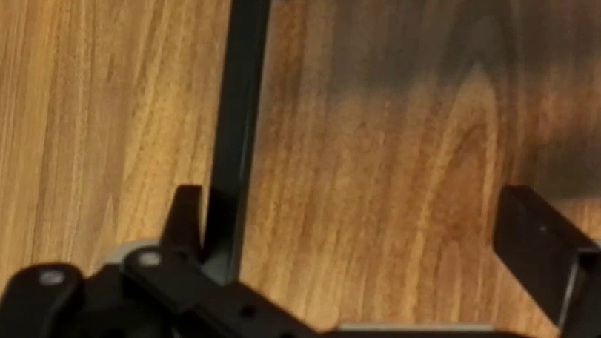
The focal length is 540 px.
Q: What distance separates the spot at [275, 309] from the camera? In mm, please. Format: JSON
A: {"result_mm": 92}
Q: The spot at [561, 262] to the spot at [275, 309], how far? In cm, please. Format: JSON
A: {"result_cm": 7.8}
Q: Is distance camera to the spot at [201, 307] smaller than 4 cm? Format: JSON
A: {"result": false}
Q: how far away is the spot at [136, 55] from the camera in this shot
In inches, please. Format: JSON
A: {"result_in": 14.7}
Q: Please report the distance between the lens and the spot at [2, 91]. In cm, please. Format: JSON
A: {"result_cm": 43.4}
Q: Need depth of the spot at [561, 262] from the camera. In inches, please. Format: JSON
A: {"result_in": 5.3}
